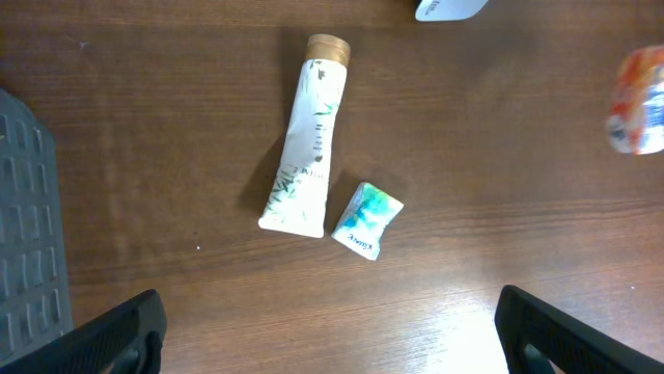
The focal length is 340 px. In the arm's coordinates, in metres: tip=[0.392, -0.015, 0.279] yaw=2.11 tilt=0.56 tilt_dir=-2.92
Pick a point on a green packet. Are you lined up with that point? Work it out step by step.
Green packet: pixel (375, 208)
Spot straight below the gripper: (281, 236)
Error right in the image: about 0.098 m
Error up in the image: about 0.033 m
Image right, in the arm's axes = (cos(yaw), sin(yaw)) = (cos(2.11), sin(2.11)) = (-0.513, 0.858)
Image up, in the arm's axes = (-sin(yaw), cos(yaw)) = (-0.858, -0.513)
Move = error right * image right + error up * image up = 0.098 * (-0.513, 0.858) + 0.033 * (-0.858, -0.513) = (-0.079, 0.067) m
Target = tip + move = (0.392, -0.015) + (-0.079, 0.067) = (0.313, 0.052) m
Length of the move = sqrt((-0.079)^2 + 0.067^2) = 0.104 m
Lined up (within 0.02 m)? 0.104 >= 0.02, so no
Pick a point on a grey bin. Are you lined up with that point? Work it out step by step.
Grey bin: pixel (35, 306)
Spot straight below the gripper: (281, 236)
Error right in the image: about -0.194 m
Error up in the image: about -0.049 m
Image right, in the arm's axes = (cos(yaw), sin(yaw)) = (cos(2.11), sin(2.11)) = (-0.513, 0.858)
Image up, in the arm's axes = (-sin(yaw), cos(yaw)) = (-0.858, -0.513)
Move = error right * image right + error up * image up = -0.194 * (-0.513, 0.858) + (-0.049) * (-0.858, -0.513) = (0.142, -0.141) m
Target = tip + move = (0.392, -0.015) + (0.142, -0.141) = (0.534, -0.156) m
Length of the move = sqrt(0.142^2 + (-0.141)^2) = 0.200 m
Lined up (within 0.02 m)? 0.200 >= 0.02, so no
